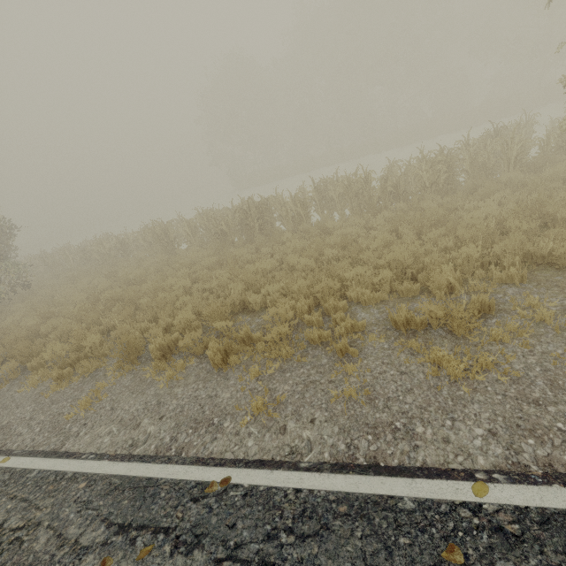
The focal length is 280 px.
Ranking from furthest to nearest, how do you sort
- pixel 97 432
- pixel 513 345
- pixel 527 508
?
pixel 97 432 > pixel 513 345 > pixel 527 508

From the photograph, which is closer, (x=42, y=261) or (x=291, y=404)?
(x=291, y=404)

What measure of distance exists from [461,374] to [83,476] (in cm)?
507

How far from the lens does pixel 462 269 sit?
590 centimetres

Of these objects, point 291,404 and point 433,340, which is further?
point 433,340

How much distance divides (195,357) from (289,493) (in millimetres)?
3525

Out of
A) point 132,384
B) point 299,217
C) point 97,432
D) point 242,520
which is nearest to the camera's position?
point 242,520

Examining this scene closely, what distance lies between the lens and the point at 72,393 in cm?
598

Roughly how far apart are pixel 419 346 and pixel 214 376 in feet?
11.3

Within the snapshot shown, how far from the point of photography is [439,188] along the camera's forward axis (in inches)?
379

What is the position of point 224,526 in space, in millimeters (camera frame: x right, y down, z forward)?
(-565, 2342, 2721)

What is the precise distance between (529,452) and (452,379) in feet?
3.30

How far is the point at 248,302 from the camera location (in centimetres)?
724

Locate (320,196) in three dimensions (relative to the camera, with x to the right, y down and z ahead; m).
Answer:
(1.72, -3.94, 12.93)

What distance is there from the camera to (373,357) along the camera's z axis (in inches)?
171

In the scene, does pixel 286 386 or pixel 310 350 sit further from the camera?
pixel 310 350

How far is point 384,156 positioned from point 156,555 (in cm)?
3165

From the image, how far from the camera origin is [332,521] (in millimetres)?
2510

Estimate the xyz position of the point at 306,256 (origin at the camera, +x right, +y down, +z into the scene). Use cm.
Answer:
(68, -75, 816)

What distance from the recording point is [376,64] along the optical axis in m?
28.4

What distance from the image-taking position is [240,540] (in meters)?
2.57

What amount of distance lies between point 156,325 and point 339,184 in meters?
8.42
